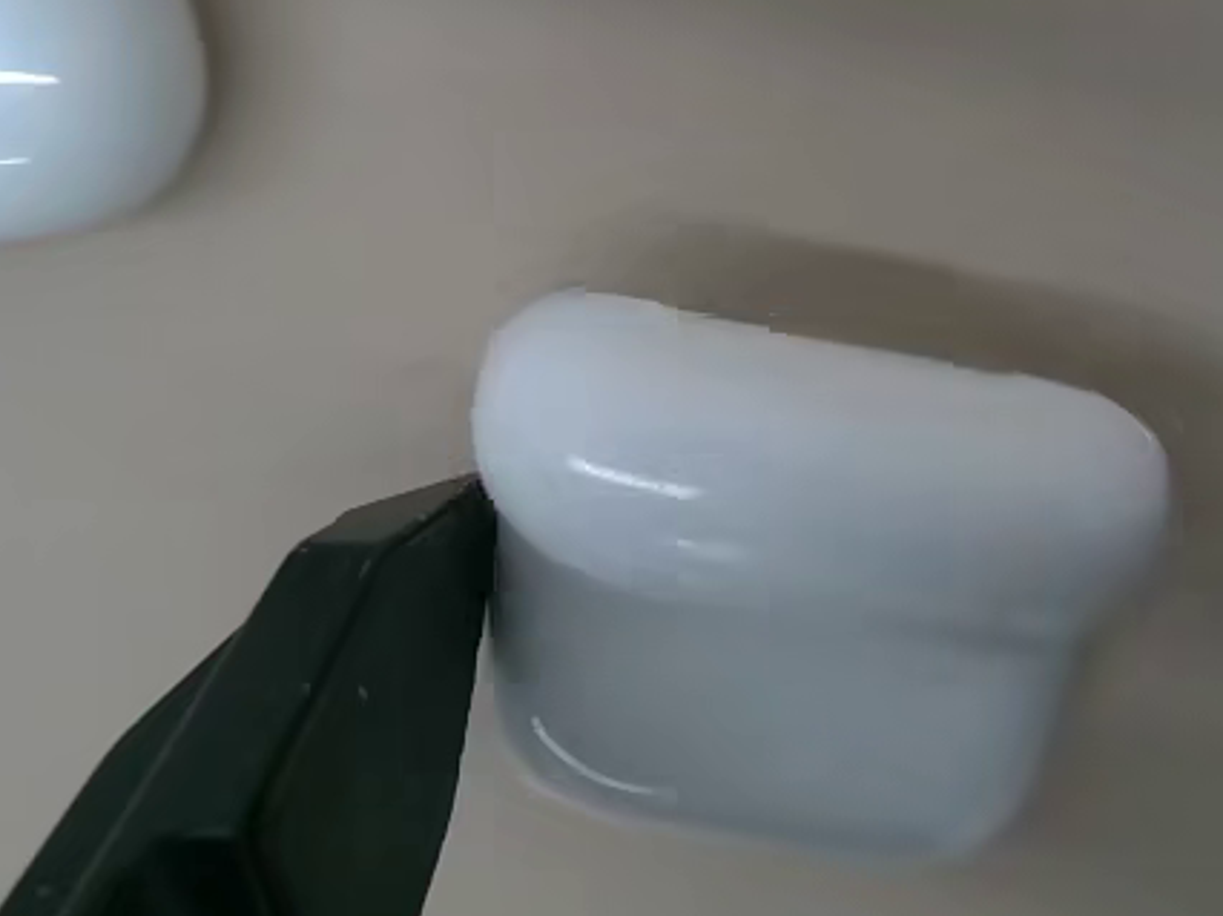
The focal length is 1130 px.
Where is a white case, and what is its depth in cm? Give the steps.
Pixel: (816, 601)
Endpoints: (497, 529), (1082, 647)
Apparent size = √((1082 − 497)² + (647 − 529)²) = 597 px
True size ≈ 4.7 cm
Depth = focal length × true size ÷ apparent size = 1130 × 4.7 ÷ 597 = 8.9 cm
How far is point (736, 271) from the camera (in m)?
0.10
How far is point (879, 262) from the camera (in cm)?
10.0
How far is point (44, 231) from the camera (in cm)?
9.2
